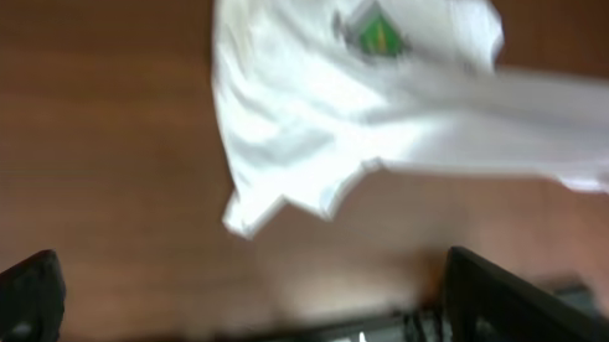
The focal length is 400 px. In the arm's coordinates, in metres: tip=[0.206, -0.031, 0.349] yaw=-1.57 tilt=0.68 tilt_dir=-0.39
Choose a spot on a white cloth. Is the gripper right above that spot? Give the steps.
White cloth: at (333, 113)
Going straight down, the gripper lands at: (157, 211)
Offset right in the image ≈ 0.213 m
Offset up in the image ≈ 0.122 m
Image right, in the arm's axes = (cos(yaw), sin(yaw)) = (cos(-1.57), sin(-1.57)) = (0.001, -1.000)
Image up, in the arm's axes = (-sin(yaw), cos(yaw)) = (1.000, 0.001)
Move = offset right × image right + offset up × image up = 0.213 × (0.001, -1.000) + 0.122 × (1.000, 0.001) = (0.122, -0.213) m
Goal = tip + move = (0.206, -0.031) + (0.122, -0.213) = (0.328, -0.244) m
Distance to move = √(0.122² + (-0.213)²) = 0.245 m
Lined up (within 0.02 m)? 0.245 ≥ 0.02, so no
